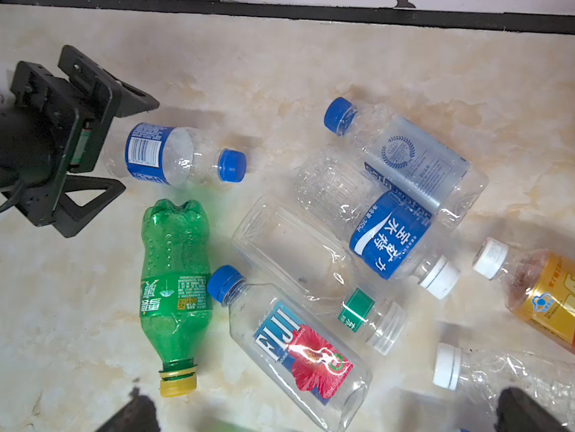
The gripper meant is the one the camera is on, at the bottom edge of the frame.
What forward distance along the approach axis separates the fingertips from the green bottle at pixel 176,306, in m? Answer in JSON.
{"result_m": 0.173}
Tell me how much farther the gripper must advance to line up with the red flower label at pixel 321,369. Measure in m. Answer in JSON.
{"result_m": 0.134}
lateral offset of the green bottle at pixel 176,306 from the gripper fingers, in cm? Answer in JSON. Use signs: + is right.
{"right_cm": -12.6}
